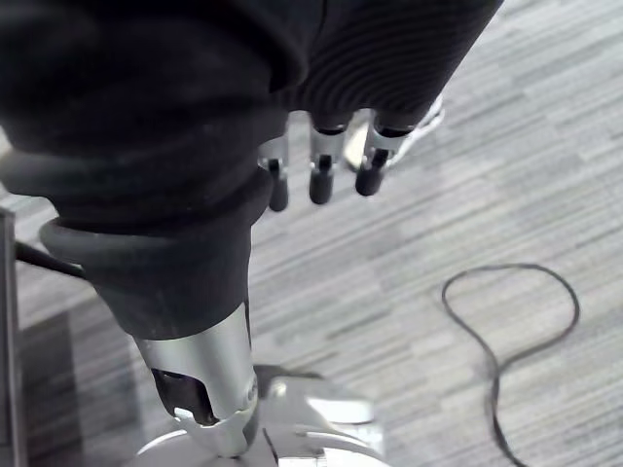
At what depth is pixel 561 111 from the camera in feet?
1.900

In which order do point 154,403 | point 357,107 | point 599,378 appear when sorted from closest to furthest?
point 357,107, point 599,378, point 154,403

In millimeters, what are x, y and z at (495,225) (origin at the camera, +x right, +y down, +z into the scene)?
(361, -36, 550)

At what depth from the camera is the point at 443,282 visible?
54.3 centimetres

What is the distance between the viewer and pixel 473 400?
0.488 m

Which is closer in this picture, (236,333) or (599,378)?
(236,333)

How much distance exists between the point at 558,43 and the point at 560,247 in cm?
46.6

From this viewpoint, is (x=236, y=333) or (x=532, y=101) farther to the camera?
(x=532, y=101)

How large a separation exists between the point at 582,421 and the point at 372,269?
403 millimetres

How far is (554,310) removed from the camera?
0.492 meters

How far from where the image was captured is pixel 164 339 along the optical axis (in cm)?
6.2

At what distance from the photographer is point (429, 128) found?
61.8 centimetres

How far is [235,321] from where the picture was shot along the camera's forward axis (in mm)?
68

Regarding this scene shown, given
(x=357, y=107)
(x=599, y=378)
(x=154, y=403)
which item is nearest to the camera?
(x=357, y=107)

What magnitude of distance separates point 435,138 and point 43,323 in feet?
3.223

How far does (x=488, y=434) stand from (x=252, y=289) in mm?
481

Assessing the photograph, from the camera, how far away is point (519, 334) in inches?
19.56

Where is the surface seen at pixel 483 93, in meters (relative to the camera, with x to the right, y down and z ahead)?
(0.383, -0.324, 0.625)

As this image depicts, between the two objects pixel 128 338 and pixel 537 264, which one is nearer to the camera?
pixel 537 264

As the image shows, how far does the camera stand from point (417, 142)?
624 millimetres

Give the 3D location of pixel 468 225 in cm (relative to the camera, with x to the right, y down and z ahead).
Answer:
(31.5, -3.7, 56.0)

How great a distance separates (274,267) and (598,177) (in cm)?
63.5

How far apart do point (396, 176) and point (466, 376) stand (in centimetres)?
39.6
